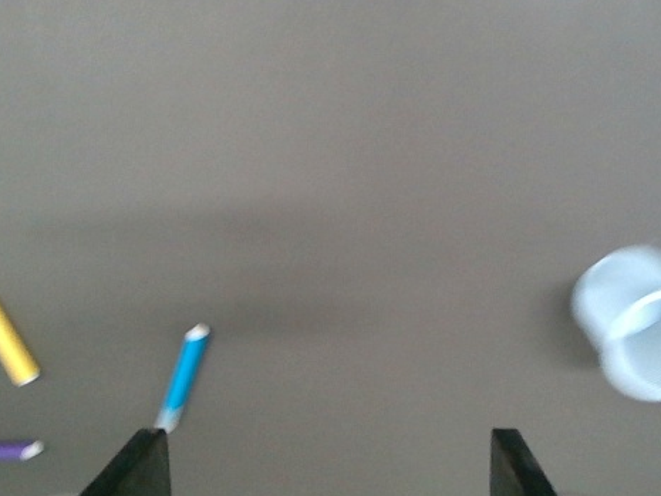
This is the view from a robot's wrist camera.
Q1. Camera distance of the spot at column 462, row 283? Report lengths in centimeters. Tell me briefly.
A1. Roughly 49.4 centimeters from the viewpoint.

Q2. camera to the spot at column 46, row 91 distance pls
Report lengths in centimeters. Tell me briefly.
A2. 48.8 centimeters.

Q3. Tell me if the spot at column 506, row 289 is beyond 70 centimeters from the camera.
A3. No

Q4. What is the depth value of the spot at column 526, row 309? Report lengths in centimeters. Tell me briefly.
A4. Looks like 49.3 centimeters.

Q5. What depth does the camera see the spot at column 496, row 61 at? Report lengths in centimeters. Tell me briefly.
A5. Depth: 42.9 centimeters.

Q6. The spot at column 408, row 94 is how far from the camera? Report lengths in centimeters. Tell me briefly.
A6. I'd estimate 44.6 centimeters.

